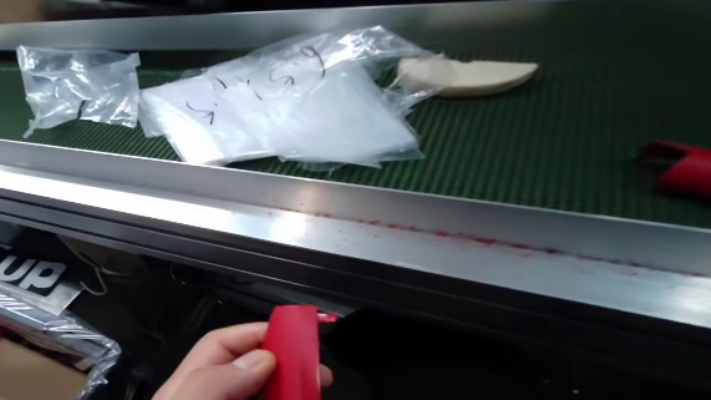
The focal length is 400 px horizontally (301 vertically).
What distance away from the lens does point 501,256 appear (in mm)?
285

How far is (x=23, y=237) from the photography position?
0.493 meters

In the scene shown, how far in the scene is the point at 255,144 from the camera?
13.58 inches

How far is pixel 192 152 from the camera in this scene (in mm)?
335

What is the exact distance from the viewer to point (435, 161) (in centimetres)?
36.8

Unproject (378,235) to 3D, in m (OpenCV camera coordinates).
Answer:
(0.015, 0.030, 0.287)

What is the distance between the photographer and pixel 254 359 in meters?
0.142

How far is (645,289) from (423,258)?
0.099m

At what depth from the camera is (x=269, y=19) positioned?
574 mm

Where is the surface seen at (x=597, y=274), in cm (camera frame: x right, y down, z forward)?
(11.9, 5.7, 28.3)

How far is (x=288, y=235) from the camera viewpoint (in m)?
0.279

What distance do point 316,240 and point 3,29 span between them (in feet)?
2.413

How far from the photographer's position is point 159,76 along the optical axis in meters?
0.462

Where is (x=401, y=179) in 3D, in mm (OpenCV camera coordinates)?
(29, -18, 346)
